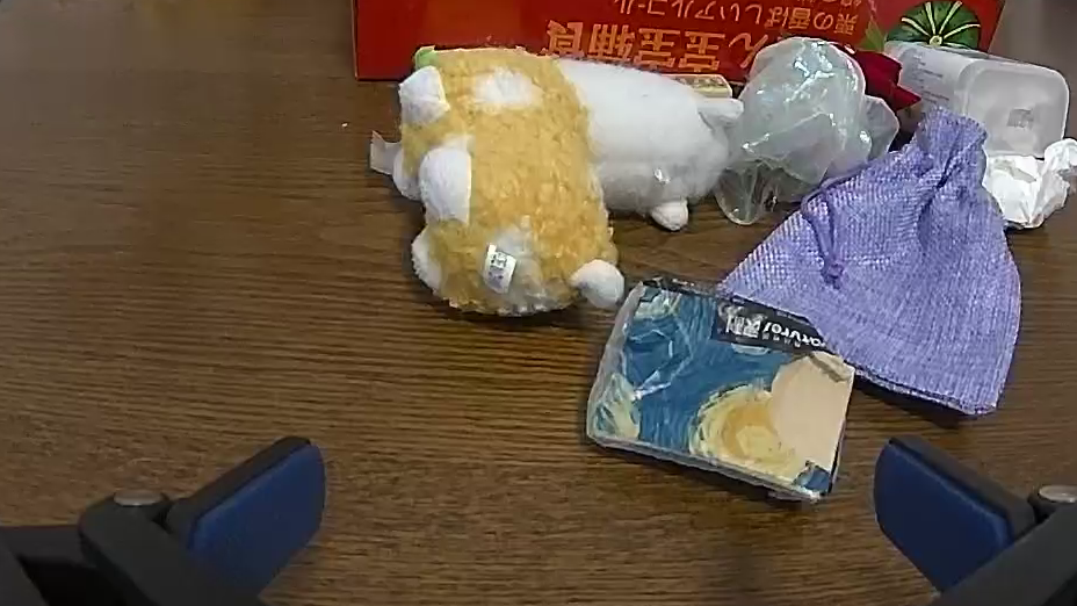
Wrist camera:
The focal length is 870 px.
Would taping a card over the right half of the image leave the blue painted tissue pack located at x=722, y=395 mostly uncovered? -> No
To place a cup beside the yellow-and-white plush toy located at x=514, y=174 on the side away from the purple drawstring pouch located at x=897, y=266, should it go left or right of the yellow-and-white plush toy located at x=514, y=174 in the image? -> Left
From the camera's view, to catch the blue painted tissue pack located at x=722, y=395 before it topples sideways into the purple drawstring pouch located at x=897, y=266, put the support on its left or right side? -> Right
